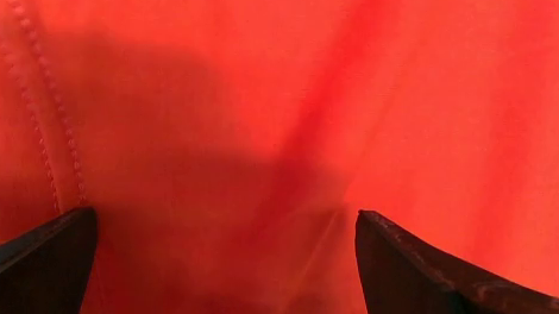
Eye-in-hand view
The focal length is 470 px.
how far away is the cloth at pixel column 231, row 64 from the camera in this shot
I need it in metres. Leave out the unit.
0.143

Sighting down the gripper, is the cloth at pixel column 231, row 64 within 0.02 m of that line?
No.

